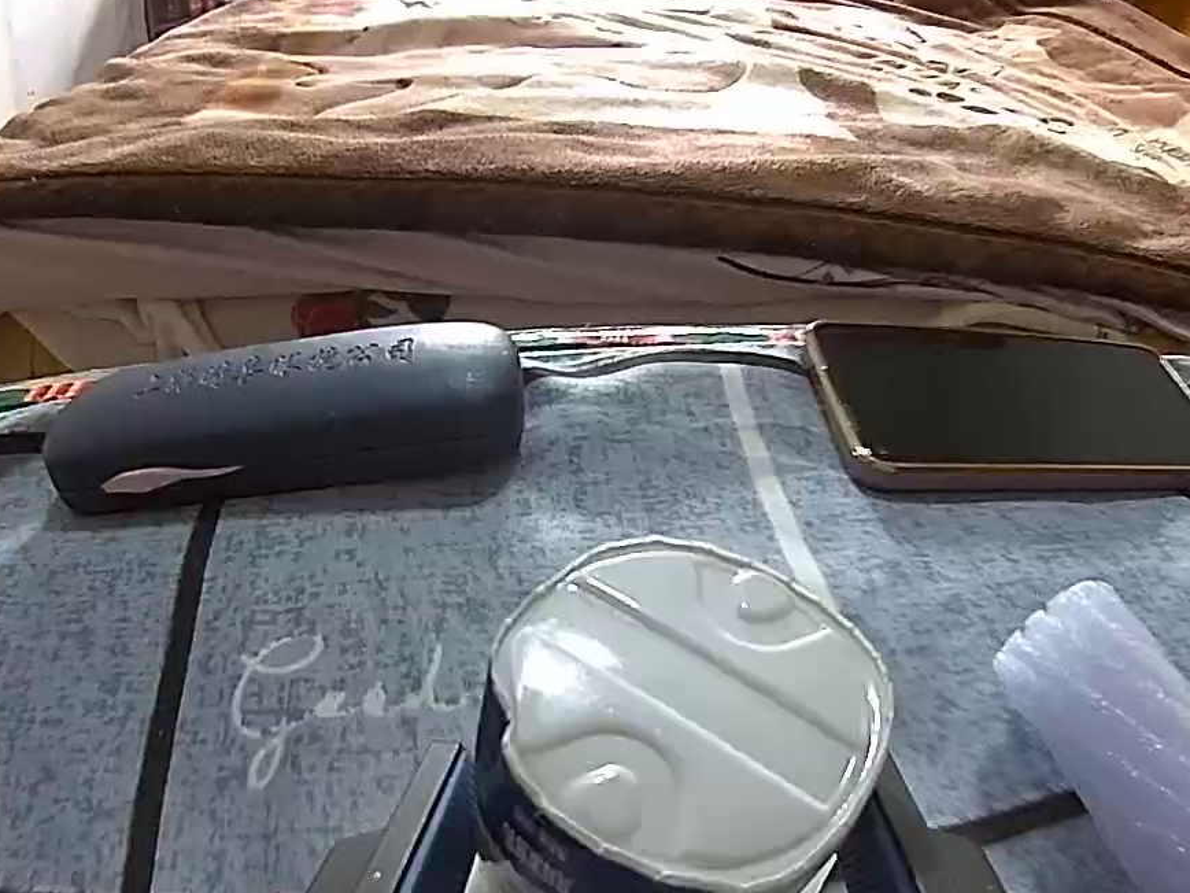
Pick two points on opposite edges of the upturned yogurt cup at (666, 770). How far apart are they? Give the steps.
Actual size ≈ 4.3 cm
Opposite edges: (493, 649), (812, 873)
Apparent size = √((812 − 493)² + (873 − 649)²) = 390 px
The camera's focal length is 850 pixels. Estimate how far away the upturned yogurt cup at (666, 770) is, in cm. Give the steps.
Distance from the camera = focal length × actual size ÷ apparent size = 850 × 4.3 ÷ 390 = 9.4 cm
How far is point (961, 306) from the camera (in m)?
0.57
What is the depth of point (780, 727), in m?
0.09
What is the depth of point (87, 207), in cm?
42.8
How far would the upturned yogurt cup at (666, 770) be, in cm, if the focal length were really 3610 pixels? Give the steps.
Distance from the camera = focal length × actual size ÷ apparent size = 3610 × 4.3 ÷ 390 = 39.8 cm
